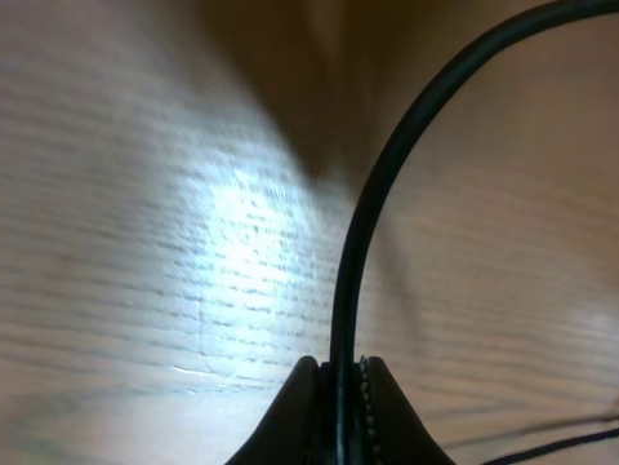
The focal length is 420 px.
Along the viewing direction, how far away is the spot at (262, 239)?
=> Roughly 122 mm.
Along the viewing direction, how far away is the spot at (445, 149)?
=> Roughly 109 mm.
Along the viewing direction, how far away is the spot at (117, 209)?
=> Roughly 113 mm.
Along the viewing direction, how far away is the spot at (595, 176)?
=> Roughly 116 mm.
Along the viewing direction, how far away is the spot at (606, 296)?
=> Roughly 147 mm.
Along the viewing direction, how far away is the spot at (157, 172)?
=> Roughly 108 mm.
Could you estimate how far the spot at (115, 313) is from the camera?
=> 134 mm, roughly.
